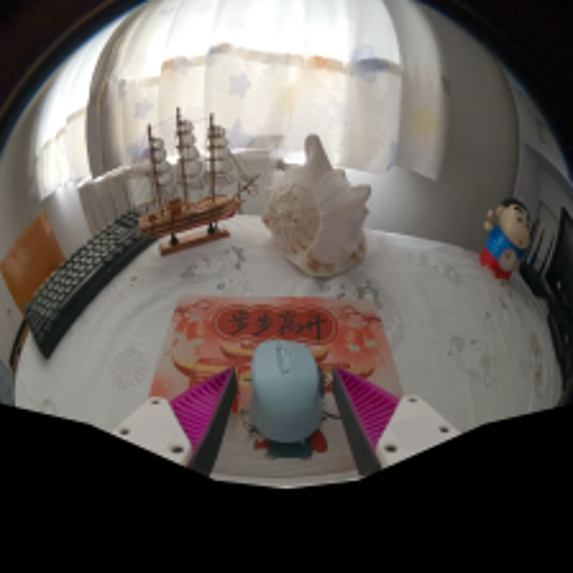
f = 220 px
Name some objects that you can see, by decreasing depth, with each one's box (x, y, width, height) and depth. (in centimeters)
- brown wooden board: [159, 228, 71, 28], 36.8 cm
- wooden model sailing ship: [138, 107, 120, 149], 30.5 cm
- white conch shell: [263, 136, 108, 140], 29.8 cm

